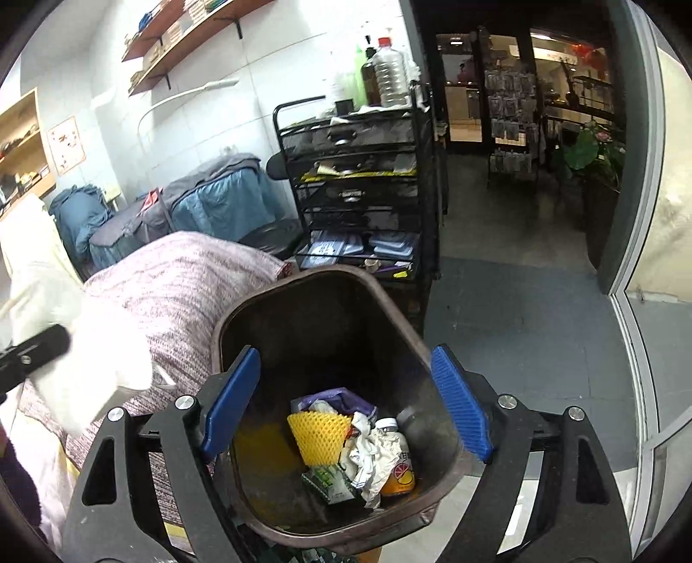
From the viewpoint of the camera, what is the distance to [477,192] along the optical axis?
2104 millimetres

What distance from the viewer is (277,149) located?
1162 mm

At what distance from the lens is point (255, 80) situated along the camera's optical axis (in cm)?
93.5

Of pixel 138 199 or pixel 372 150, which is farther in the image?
pixel 138 199

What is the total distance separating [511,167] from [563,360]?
2110mm

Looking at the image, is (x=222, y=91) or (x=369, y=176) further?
(x=222, y=91)

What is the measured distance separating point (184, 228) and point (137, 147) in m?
1.701

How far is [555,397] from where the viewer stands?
66.5 centimetres

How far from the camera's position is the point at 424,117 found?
1.737 feet

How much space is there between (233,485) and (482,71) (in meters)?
2.875

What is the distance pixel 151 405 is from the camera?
0.581ft

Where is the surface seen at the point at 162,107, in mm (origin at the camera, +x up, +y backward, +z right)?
(1172, -1189, -1257)

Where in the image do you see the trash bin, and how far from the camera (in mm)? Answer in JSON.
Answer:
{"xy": [268, 312], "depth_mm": 349}

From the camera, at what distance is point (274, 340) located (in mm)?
368

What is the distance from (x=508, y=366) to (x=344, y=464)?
77.2 centimetres

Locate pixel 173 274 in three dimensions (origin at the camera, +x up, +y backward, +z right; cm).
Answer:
(0.8, -31.7, -24.6)

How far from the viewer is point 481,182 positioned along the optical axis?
2.294 m

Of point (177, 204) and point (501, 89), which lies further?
point (501, 89)
